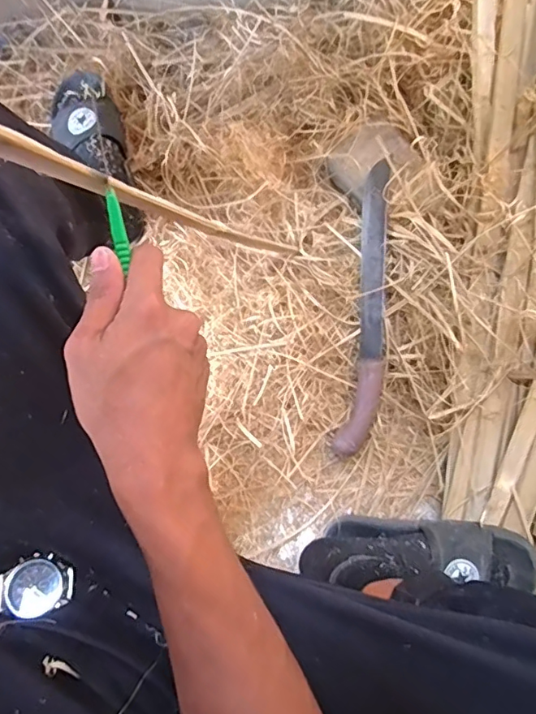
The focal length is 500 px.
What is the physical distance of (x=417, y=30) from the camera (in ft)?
2.31

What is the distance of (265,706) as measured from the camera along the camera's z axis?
26.3cm

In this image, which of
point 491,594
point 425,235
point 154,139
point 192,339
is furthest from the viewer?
point 154,139

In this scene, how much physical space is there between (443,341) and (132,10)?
0.71 meters

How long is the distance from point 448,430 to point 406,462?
7.3 cm

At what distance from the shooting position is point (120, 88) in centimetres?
81.5

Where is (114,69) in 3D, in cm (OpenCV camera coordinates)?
(-24.7, -46.4, 81.3)

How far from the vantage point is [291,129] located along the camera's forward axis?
774 millimetres

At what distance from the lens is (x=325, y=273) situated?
72.7 cm

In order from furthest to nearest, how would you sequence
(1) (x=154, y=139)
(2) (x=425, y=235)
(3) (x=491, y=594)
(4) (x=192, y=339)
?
(1) (x=154, y=139) → (2) (x=425, y=235) → (3) (x=491, y=594) → (4) (x=192, y=339)

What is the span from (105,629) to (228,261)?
1.708ft

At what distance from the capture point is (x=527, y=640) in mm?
310

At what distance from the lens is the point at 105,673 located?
0.31 m

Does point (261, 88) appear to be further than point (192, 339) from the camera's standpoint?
Yes

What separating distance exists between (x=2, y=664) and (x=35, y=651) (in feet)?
0.07

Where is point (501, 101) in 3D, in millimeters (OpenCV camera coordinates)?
(308, -337, 665)

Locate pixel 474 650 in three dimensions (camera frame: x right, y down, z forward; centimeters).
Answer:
(12.7, 18.1, 31.0)

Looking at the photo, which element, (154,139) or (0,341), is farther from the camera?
(154,139)

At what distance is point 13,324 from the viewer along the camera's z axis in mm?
312

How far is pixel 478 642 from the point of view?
0.32m

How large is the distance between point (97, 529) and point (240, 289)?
17.57 inches

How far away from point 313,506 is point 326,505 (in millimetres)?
18

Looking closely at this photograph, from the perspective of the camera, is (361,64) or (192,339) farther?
(361,64)
